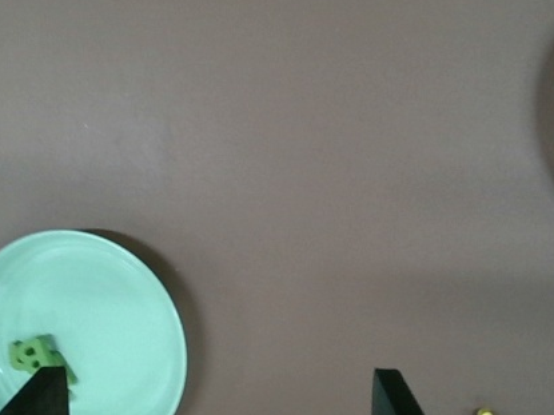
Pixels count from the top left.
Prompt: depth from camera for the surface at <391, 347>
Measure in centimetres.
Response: 41.3 centimetres.

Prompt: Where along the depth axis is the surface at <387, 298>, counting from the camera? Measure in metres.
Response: 0.410 metres.

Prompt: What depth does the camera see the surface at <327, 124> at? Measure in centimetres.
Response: 40.4 centimetres.

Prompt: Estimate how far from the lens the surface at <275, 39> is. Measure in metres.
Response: 0.403 metres.

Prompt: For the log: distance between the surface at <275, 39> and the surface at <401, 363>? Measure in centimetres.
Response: 27.3 centimetres.

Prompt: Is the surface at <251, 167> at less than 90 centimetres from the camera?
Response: Yes.

